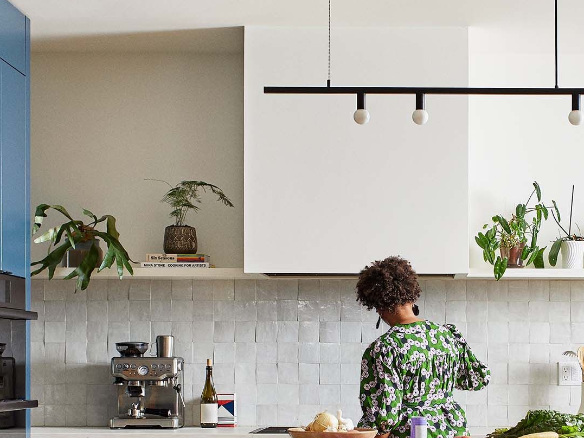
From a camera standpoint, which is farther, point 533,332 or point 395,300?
point 533,332

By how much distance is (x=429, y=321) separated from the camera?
5.19m

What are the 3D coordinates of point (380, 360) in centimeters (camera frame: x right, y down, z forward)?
(30, 49, 408)

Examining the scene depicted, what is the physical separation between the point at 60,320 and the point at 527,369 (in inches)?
88.9

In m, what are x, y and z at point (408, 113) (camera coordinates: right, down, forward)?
(0.51, -0.47, 5.22)

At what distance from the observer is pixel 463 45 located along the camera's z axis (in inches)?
204

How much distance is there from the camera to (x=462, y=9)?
491cm

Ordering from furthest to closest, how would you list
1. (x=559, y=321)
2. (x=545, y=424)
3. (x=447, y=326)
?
(x=559, y=321) → (x=447, y=326) → (x=545, y=424)

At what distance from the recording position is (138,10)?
5.10 metres

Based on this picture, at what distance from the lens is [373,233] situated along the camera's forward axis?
5211 mm

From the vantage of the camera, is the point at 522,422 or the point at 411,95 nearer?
the point at 522,422

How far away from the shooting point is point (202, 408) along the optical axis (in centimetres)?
556

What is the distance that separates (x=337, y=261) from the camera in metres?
5.23

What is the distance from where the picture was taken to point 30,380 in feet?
18.1

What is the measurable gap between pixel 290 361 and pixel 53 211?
4.45 feet

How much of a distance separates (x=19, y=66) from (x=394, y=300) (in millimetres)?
1965

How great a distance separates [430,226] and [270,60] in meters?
1.01

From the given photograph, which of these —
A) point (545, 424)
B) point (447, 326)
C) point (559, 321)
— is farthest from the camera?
point (559, 321)

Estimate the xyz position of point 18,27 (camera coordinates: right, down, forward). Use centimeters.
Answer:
(-113, -79, 517)

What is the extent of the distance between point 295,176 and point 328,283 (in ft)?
2.37

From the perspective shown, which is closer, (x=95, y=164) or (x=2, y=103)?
(x=2, y=103)

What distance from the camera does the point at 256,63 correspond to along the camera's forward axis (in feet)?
17.3

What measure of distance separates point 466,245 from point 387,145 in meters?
0.56
